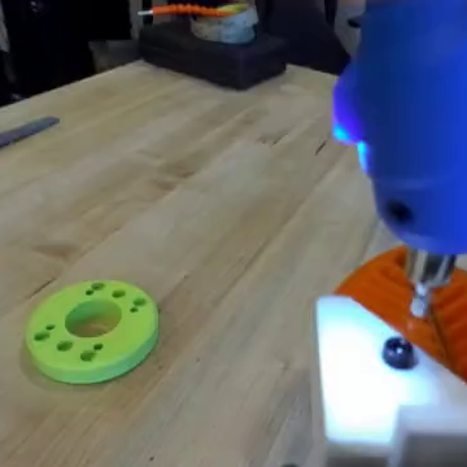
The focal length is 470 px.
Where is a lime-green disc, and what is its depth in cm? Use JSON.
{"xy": [95, 323], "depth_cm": 35.7}
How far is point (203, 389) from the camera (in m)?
0.327
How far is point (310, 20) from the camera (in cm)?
172.4
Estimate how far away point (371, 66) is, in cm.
8.3
